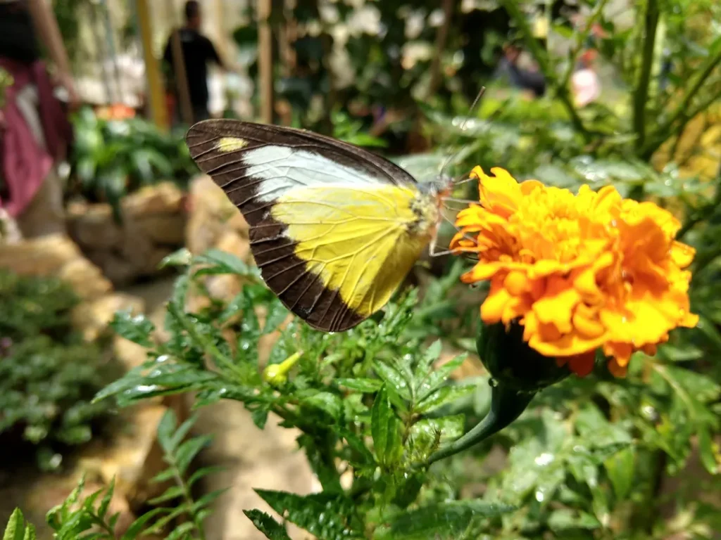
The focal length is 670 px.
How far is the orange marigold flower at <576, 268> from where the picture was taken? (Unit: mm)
About 125 millimeters.
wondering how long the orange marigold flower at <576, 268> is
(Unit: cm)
About 5.0 centimeters.
